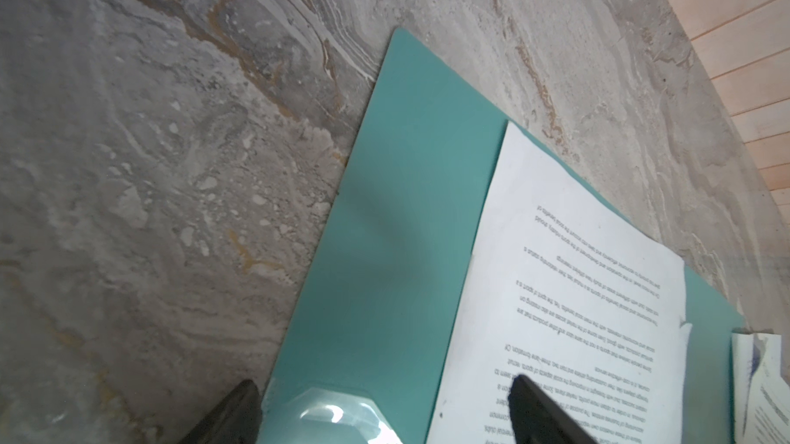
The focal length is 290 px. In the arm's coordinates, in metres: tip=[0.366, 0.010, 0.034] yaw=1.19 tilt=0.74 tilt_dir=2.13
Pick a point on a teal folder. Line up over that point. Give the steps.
Teal folder: at (368, 337)
Spot straight below the gripper: (352, 372)
Gap right in the image: about 0.007 m
Gap up in the image: about 0.012 m
Image right, in the arm's axes = (cos(yaw), sin(yaw)) = (cos(1.19), sin(1.19)) = (0.372, 0.928)
Image up, in the arm's axes = (-sin(yaw), cos(yaw)) = (-0.928, 0.372)
Move = gap right * image right + gap up * image up = 0.007 * (0.372, 0.928) + 0.012 * (-0.928, 0.372) = (-0.009, 0.011) m
Goal = tip + move = (0.366, 0.010) + (-0.009, 0.011) = (0.357, 0.021) m
Length of the move = sqrt((-0.009)^2 + 0.011^2) = 0.014 m
Already lined up (within 0.02 m)? 0.014 < 0.02, so yes
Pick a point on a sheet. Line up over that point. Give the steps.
Sheet: at (571, 313)
Spot straight below the gripper: (352, 372)
Gap right in the image: about 0.147 m
Gap up in the image: about 0.009 m
Image right, in the arm's axes = (cos(yaw), sin(yaw)) = (cos(1.19), sin(1.19)) = (0.372, 0.928)
Image up, in the arm's axes = (-sin(yaw), cos(yaw)) = (-0.928, 0.372)
Move = gap right * image right + gap up * image up = 0.147 * (0.372, 0.928) + 0.009 * (-0.928, 0.372) = (0.046, 0.140) m
Goal = tip + move = (0.366, 0.010) + (0.046, 0.140) = (0.412, 0.150) m
Length of the move = sqrt(0.046^2 + 0.140^2) = 0.147 m
Already lined up (within 0.02 m)? 0.147 >= 0.02, so no
